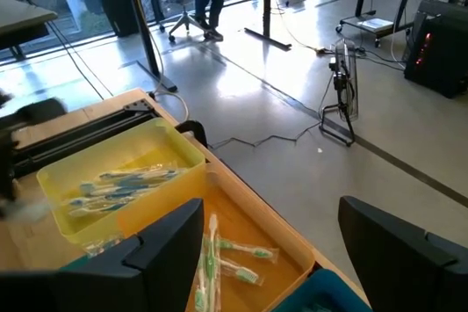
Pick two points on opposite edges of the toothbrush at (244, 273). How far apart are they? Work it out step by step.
Actual span ≈ 5.9 cm
Edge pixels: (221, 265), (258, 279)
Apparent span = √((258 - 221)² + (279 - 265)²) = 40 px
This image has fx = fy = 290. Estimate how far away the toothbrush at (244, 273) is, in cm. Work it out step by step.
Distance = focal length · actual span / apparent span = 290 · 5.9 / 40 = 42.8 cm
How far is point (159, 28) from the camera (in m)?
3.503
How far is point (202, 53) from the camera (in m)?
3.041
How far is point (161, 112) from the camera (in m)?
0.712
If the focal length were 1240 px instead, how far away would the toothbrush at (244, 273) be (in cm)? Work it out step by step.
Distance = focal length · actual span / apparent span = 1240 · 5.9 / 40 = 182.9 cm
